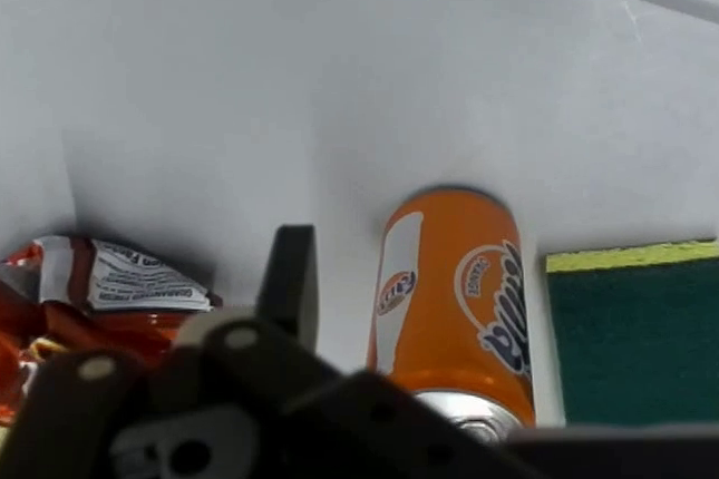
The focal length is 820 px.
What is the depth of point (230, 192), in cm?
33.1
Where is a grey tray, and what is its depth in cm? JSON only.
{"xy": [275, 49], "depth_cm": 29.4}
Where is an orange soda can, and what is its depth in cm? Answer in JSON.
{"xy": [448, 293], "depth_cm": 27.0}
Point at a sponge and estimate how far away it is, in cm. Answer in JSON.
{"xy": [641, 336], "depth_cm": 33.9}
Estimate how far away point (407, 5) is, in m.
0.279
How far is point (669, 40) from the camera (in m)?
0.278
